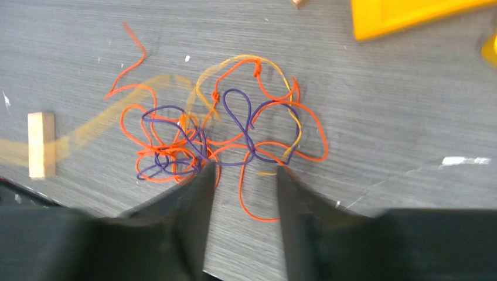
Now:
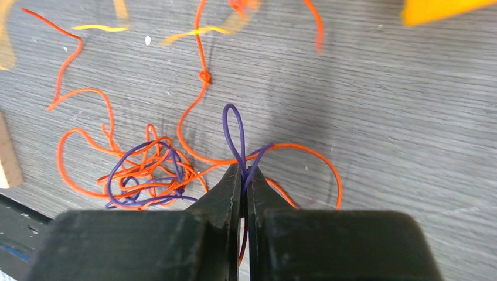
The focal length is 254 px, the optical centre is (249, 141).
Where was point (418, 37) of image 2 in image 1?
[369, 52]
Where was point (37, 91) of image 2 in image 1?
[91, 96]
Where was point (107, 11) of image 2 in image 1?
[161, 39]
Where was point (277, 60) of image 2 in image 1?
[279, 69]
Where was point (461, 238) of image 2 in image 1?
[415, 194]
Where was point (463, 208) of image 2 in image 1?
[413, 168]
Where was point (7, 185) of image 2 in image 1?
[43, 175]
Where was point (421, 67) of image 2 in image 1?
[372, 71]
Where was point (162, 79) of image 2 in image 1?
[194, 84]
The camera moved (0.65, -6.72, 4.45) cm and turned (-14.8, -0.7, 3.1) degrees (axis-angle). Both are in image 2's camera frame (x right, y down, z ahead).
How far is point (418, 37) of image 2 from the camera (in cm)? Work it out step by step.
Match in image 1: (369, 52)
Lens distortion: small
Corrected for the turn = (369, 52) rotated by (14.8, 0.7, -3.1) degrees = (383, -40)
Shift in y = -40 - 37 = -77 px
Pixels from centre = -40 - 141 = -181 px
Depth = (focal length * move down - pixels from centre * move ahead) / shift = (254 * (-6.72) - (-181) * 4.45) / (-77) = (-1706.88 - (-805.45)) / (-77) = -901.43 / (-77) = 11.7 cm
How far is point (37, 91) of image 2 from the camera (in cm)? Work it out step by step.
Match in image 1: (91, 96)
Lens distortion: small
Corrected for the turn = (91, 96) rotated by (14.8, 0.7, -3.1) degrees = (79, 34)
Shift in y = 34 - 91 = -57 px
Pixels from centre = 34 - 141 = -107 px
Depth = (focal length * move down - pixels from centre * move ahead) / shift = (254 * (-6.72) - (-107) * 4.45) / (-57) = (-1706.88 - (-476.15)) / (-57) = -1230.73 / (-57) = 21.6 cm
